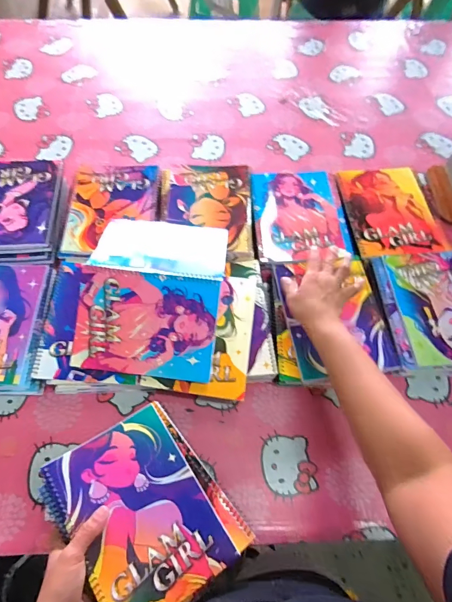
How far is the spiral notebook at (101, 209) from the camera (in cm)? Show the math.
Opposite edges: (67, 212), (157, 212)
Actual size ≈ 15.9 cm
Size in pixels = 157 − 67 = 90 px
Focal length ≈ 370 px
Distance = focal length × actual size ÷ size in pixels = 370 × 15.9 ÷ 90 = 65.4 cm
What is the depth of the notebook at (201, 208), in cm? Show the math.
Opposite edges: (231, 166), (231, 261)
Actual size ≈ 16.9 cm
Size in pixels = 261 − 166 = 95 px
Distance = focal length × actual size ÷ size in pixels = 370 × 16.9 ÷ 95 = 65.8 cm
